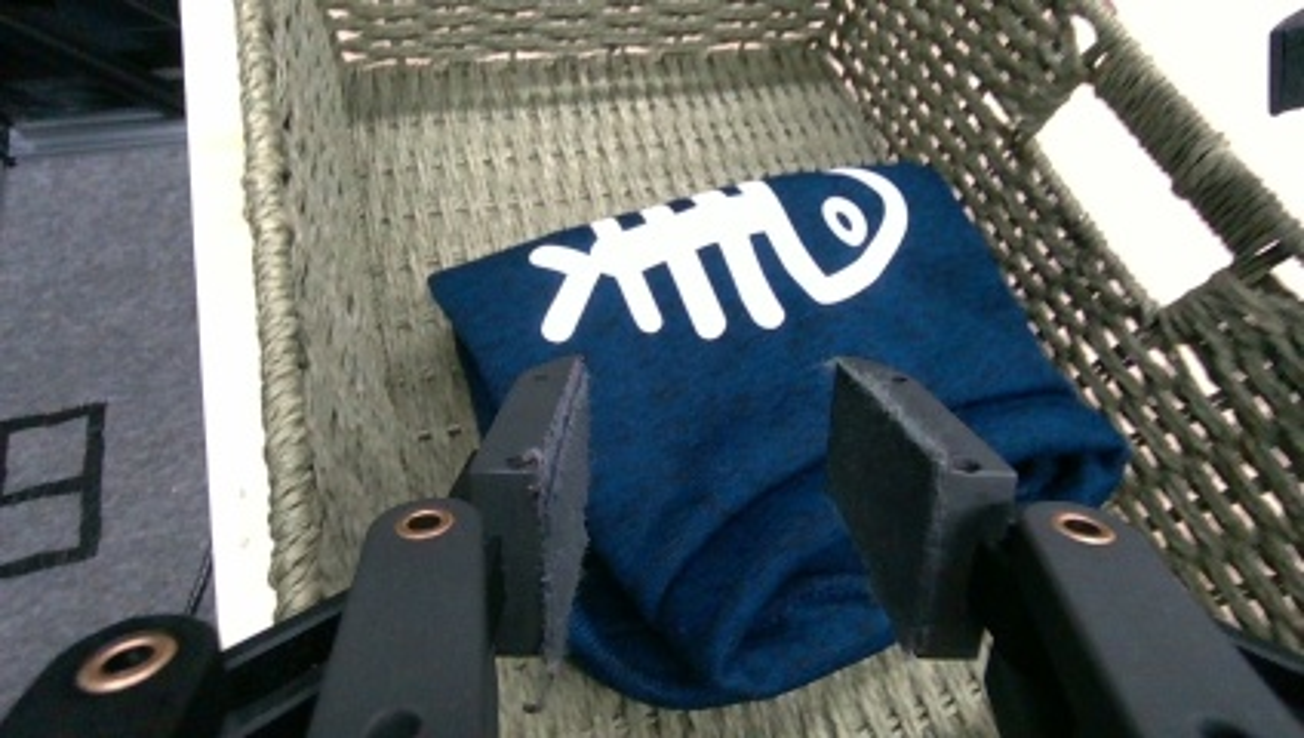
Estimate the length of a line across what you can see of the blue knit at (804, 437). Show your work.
Real size ≈ 15.6 cm
Edges: (708, 193), (887, 645)
Size in the image = √((887 − 708)² + (645 − 193)²) = 486 px
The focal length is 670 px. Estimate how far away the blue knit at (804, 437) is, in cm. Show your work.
Depth = focal length × real size ÷ size in the image = 670 × 15.6 ÷ 486 = 21.5 cm
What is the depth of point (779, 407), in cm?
20.5
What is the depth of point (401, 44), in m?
0.309
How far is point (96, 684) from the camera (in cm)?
5.0
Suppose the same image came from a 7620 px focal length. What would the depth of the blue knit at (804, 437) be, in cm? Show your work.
Depth = focal length × real size ÷ size in the image = 7620 × 15.6 ÷ 486 = 244.6 cm
